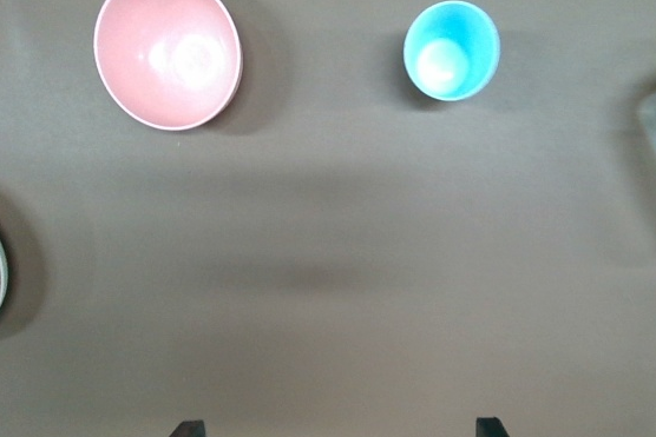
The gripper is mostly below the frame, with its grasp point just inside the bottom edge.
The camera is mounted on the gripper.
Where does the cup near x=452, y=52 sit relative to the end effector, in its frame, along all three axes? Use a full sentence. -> Reaching the cup near x=452, y=52 means the fingers travel 3.5 inches to the right, 8.9 inches up and 11.9 inches forward.
